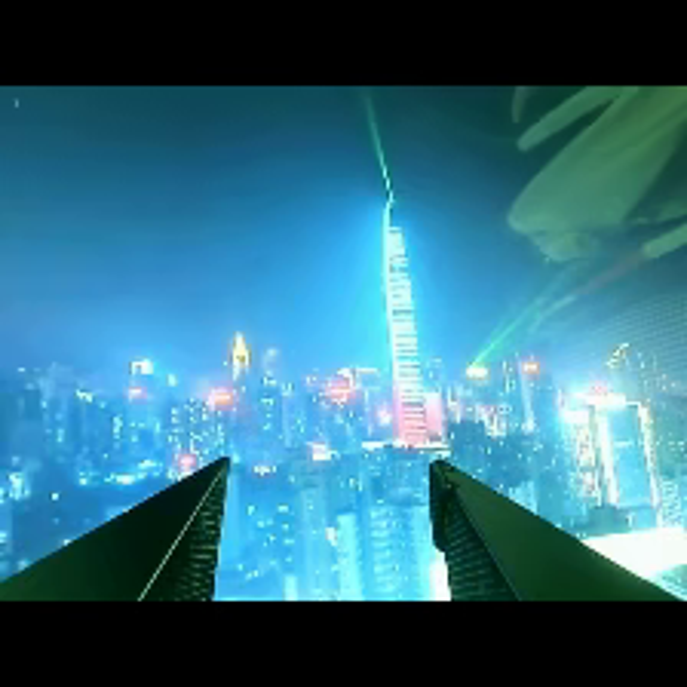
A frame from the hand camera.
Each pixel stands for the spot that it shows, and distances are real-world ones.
Compute the norm of the vector from pixel (657, 366) to pixel (148, 363).
Straight line: 43.2 centimeters.

How much distance separates the camera from pixel (148, 363)?
Maybe 46.2 centimeters.

Compute the norm of the vector from pixel (72, 265) to pixel (231, 185).
Best guess: 12.2 centimeters.

